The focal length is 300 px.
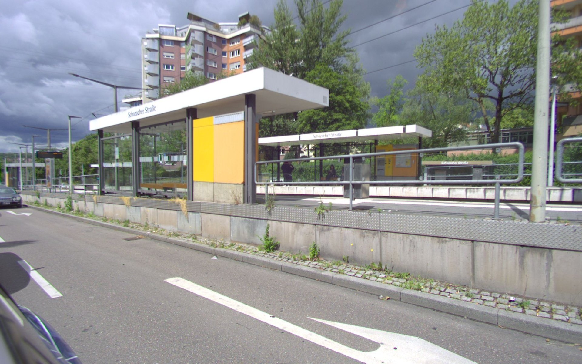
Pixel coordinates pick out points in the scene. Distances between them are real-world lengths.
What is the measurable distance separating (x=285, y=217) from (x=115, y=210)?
8692 mm

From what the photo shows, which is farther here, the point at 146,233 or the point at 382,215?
the point at 146,233

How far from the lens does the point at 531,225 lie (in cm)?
333

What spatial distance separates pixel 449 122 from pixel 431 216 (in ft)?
108

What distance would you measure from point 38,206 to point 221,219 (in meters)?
19.4

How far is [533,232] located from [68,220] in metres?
15.3

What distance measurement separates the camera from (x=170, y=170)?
7322 cm

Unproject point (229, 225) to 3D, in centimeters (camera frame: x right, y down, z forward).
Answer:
(-128, 97, 680)

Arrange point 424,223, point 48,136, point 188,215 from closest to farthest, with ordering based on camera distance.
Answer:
point 424,223
point 188,215
point 48,136

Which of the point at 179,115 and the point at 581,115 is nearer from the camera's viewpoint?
the point at 179,115

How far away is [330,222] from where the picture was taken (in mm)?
4993

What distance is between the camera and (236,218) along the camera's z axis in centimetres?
670

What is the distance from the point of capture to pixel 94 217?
41.8 feet

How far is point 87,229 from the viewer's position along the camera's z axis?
10280mm

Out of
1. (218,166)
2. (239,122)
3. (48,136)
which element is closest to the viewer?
(239,122)

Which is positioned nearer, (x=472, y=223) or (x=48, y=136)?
(x=472, y=223)

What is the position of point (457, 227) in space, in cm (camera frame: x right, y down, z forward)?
(215, 56, 380)

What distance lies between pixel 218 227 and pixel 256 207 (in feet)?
4.79

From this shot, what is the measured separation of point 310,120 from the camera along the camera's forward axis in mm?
35508

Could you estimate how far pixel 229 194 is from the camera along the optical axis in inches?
271

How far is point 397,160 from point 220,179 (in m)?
10.8

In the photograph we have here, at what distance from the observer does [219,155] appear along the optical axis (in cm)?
712

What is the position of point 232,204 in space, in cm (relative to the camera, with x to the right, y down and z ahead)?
(-120, 52, 676)
